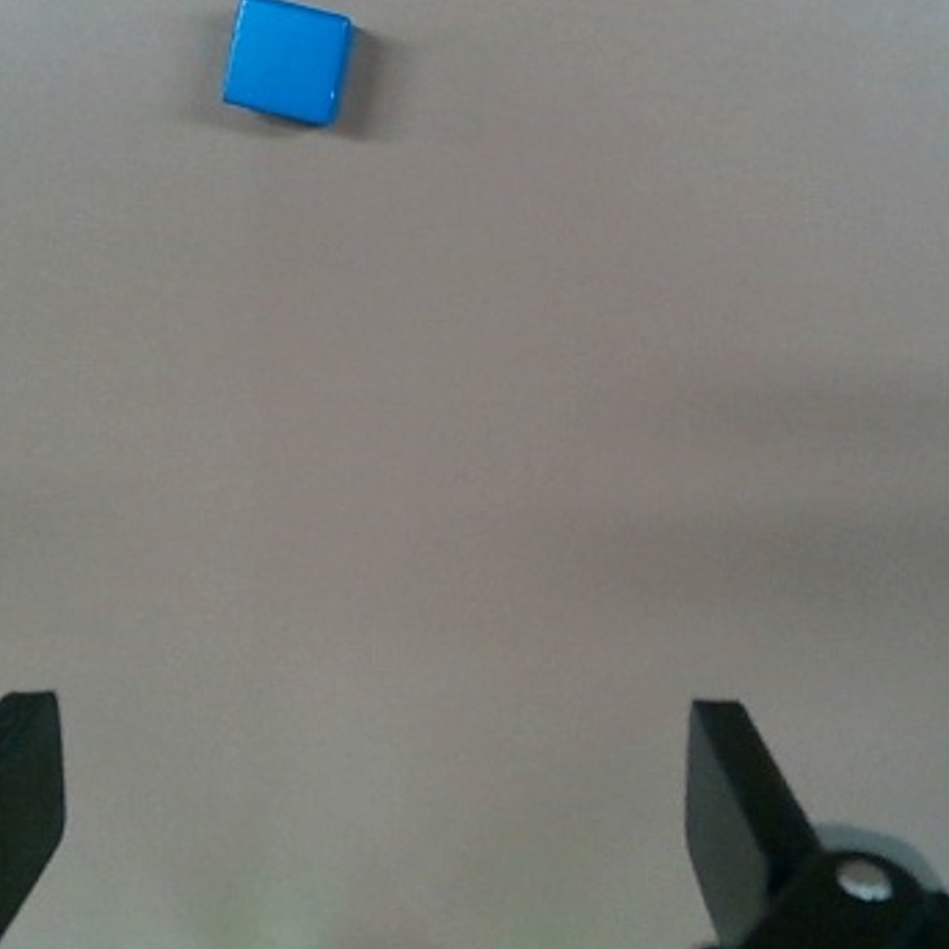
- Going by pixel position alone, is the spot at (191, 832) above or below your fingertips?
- Below.
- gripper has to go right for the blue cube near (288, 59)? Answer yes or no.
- No.
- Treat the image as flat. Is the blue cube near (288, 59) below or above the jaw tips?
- Above.
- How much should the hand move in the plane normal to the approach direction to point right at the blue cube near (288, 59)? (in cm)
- Left 6.2 centimeters, then up 14.8 centimeters.
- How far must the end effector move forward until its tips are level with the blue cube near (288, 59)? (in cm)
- 33.8 centimeters.
